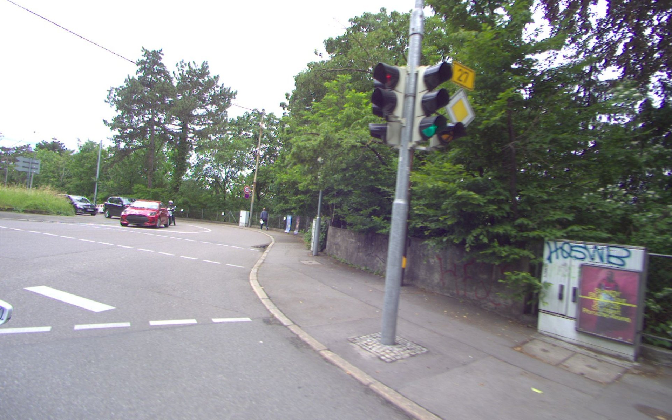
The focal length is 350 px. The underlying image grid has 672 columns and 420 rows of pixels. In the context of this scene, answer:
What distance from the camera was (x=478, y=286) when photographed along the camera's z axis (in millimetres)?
6358

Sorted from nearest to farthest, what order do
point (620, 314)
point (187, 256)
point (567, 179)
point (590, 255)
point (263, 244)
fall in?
point (620, 314)
point (590, 255)
point (567, 179)
point (187, 256)
point (263, 244)

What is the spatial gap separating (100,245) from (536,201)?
1052cm

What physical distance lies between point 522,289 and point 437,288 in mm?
1795

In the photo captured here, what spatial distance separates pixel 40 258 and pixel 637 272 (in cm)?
982

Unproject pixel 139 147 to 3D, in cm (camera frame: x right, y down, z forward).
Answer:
(-2398, -736, 4261)

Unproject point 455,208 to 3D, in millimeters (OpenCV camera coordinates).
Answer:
(2018, -20, 5811)

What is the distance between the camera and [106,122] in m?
34.3

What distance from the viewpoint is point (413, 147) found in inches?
160

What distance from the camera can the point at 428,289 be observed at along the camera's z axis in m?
7.31

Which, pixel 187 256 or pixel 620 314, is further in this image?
pixel 187 256

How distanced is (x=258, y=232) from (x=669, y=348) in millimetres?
21797

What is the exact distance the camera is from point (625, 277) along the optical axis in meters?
4.40

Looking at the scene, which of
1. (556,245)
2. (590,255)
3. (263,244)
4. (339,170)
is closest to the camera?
(590,255)

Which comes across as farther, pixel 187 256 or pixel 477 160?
pixel 187 256

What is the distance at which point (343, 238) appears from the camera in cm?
1109

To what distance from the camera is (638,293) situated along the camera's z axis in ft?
14.1

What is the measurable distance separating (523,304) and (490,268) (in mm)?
831

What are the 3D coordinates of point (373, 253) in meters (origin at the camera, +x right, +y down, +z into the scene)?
(0.99, 1.11, 9.21)

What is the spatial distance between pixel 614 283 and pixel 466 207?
2.16 metres

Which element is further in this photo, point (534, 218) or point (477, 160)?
point (477, 160)

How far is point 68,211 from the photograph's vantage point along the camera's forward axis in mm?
20448

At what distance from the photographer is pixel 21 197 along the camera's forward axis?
17737 millimetres
